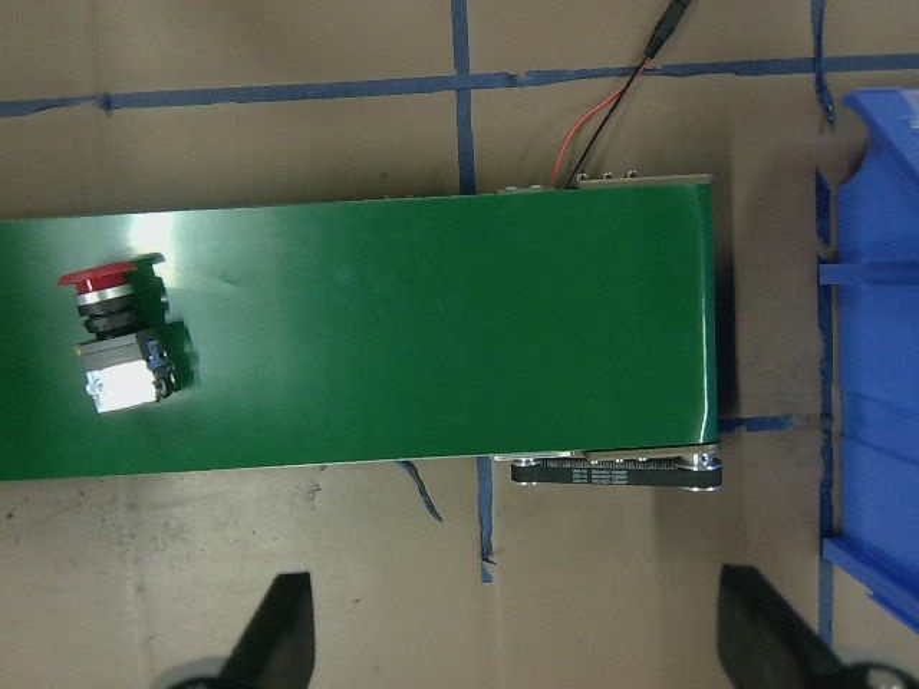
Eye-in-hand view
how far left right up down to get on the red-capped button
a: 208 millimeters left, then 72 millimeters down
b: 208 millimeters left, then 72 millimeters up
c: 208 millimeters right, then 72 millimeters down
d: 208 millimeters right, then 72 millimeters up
b
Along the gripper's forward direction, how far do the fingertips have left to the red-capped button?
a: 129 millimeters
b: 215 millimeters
b
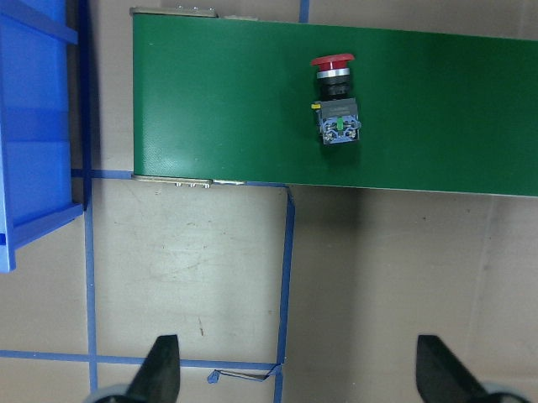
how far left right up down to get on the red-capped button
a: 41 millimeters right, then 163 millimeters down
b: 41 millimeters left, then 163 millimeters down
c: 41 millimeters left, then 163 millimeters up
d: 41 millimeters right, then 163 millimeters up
d
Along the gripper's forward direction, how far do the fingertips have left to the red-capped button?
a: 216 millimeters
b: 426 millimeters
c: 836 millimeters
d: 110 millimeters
a
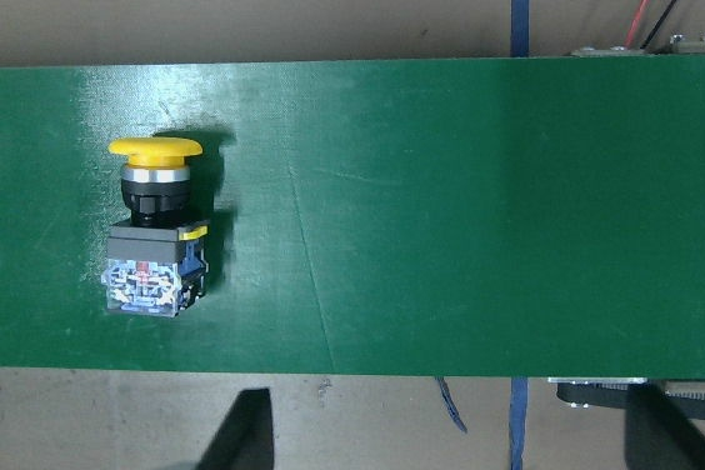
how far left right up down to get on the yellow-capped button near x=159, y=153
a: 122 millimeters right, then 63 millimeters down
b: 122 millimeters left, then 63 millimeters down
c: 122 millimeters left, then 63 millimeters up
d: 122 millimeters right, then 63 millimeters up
c
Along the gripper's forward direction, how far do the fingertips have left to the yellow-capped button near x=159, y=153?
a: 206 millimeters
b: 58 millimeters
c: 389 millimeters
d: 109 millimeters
d
